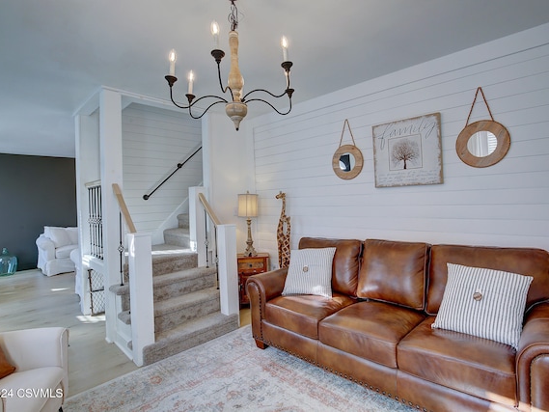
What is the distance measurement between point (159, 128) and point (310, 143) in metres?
2.59

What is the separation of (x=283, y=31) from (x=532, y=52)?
189 cm

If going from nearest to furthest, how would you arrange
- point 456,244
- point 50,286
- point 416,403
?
1. point 416,403
2. point 456,244
3. point 50,286

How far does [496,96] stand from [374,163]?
1.14 meters

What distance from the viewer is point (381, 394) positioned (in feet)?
6.40

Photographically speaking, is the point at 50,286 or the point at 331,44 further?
the point at 50,286

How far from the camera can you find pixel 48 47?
2.35 meters

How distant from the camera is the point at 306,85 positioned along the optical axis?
3.17 m

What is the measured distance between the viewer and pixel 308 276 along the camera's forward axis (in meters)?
2.83

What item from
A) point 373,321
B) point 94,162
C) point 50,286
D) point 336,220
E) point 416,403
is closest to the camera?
point 416,403

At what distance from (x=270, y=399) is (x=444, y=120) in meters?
2.68

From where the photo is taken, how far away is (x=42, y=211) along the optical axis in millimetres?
7205

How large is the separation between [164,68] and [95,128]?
77.9 inches

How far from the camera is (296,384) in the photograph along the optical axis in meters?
2.23

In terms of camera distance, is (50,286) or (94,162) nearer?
(94,162)

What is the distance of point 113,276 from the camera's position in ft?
10.4

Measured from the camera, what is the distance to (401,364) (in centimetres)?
184

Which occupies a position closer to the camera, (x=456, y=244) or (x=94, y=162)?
(x=456, y=244)

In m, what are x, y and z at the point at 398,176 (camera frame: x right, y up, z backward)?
(1.24, 0.30, -2.87)

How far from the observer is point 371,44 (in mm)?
2370

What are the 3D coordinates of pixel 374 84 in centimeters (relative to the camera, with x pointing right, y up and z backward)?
(105, 127, -303)

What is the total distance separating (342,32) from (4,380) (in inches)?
120

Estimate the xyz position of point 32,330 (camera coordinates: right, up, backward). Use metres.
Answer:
(-1.52, -0.78, -1.92)
